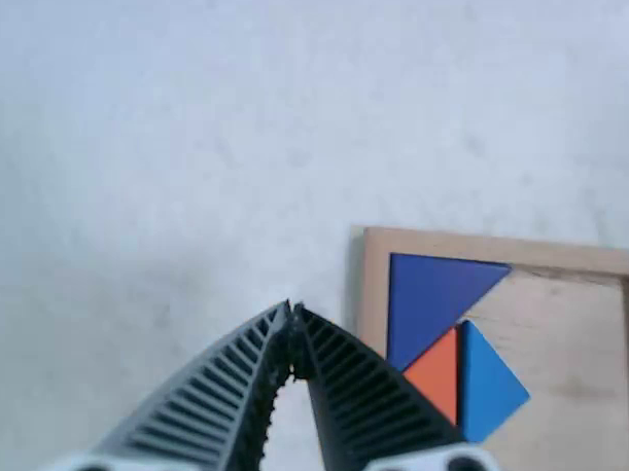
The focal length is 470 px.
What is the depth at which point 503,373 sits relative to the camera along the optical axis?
0.519 feet

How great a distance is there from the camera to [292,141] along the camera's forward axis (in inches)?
7.00

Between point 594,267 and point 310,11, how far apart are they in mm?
147

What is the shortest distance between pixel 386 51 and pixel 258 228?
0.291 ft

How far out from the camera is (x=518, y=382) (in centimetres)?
15.9

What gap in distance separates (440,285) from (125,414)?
114 millimetres

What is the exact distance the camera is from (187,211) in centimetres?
17.0

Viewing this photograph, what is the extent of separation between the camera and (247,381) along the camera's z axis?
10.0 cm

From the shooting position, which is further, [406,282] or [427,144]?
[427,144]

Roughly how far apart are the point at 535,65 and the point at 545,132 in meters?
0.029

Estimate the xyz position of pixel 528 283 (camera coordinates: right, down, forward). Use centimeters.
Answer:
(7.8, 1.7, 17.2)

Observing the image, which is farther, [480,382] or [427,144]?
[427,144]

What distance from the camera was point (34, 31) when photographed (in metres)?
0.178

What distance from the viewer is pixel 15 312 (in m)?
0.159

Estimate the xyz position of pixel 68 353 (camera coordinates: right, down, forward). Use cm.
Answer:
(-8.3, 4.0, 15.8)

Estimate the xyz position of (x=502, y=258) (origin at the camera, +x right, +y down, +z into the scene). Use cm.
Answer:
(6.7, 0.8, 16.9)

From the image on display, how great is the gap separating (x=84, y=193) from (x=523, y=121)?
0.554ft

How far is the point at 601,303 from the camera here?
0.568 feet

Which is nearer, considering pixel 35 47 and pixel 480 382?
pixel 480 382

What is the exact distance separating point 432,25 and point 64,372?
0.624 ft

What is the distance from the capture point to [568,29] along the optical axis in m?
0.196
